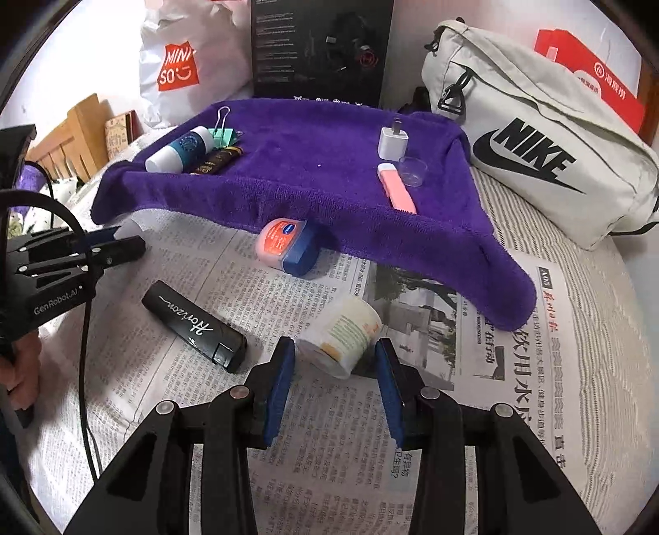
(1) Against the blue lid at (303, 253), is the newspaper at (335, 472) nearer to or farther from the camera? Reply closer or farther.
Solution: closer
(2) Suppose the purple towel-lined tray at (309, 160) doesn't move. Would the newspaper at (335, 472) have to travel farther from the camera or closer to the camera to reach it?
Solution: farther
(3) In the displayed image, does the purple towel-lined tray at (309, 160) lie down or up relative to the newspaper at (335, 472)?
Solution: up
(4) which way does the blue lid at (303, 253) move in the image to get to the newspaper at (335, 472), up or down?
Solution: down
